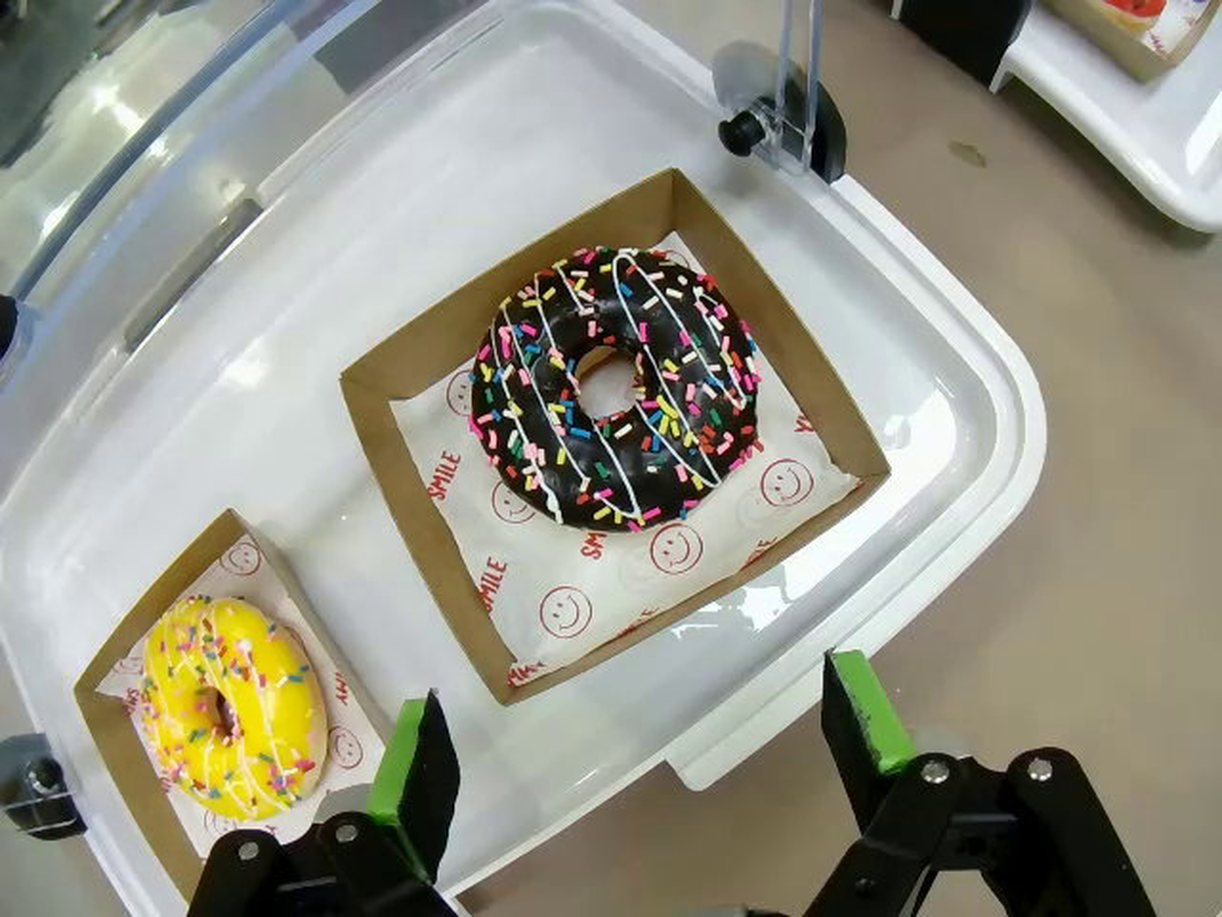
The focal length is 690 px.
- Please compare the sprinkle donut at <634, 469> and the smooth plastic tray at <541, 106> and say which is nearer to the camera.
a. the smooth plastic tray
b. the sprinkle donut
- b.
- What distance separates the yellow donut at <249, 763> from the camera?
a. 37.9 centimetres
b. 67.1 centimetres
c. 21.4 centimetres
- c.
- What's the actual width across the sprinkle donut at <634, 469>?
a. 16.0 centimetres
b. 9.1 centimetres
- b.
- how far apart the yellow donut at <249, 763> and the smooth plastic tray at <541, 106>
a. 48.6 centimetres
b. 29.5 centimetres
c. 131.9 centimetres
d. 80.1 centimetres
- b.
